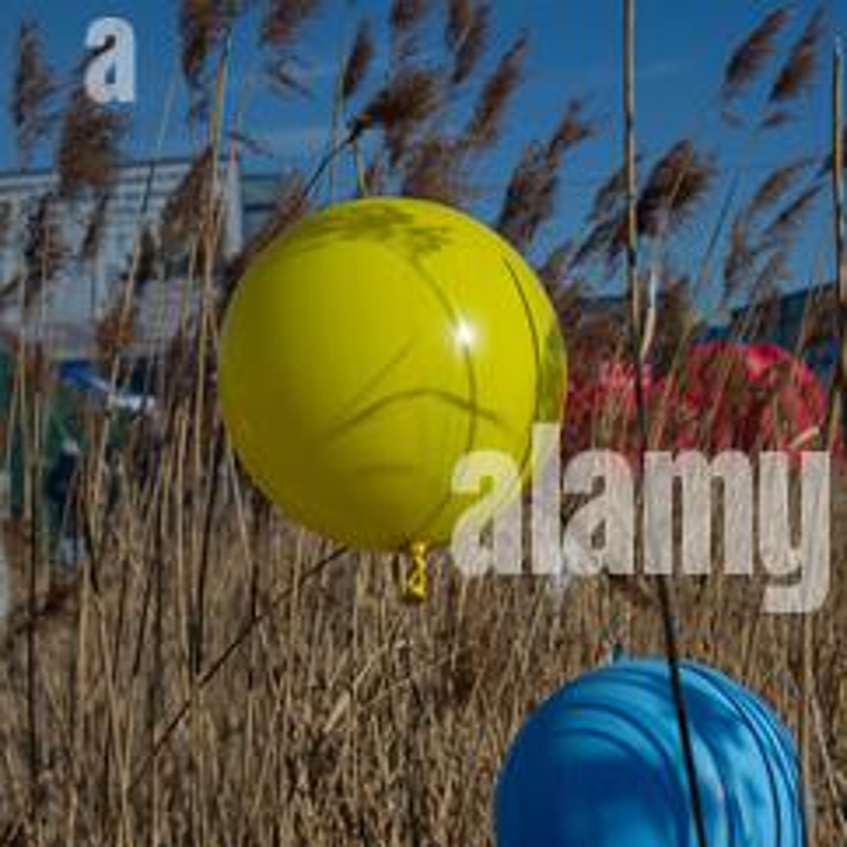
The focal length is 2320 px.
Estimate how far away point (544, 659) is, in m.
2.356
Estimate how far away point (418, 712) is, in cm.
226.6
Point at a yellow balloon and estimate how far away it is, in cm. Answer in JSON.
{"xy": [386, 369], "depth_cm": 183.1}
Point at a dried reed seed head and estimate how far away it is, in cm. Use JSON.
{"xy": [540, 176], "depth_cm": 240.9}
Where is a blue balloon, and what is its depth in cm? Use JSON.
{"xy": [642, 827], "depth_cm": 178.0}
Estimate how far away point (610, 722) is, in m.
1.800
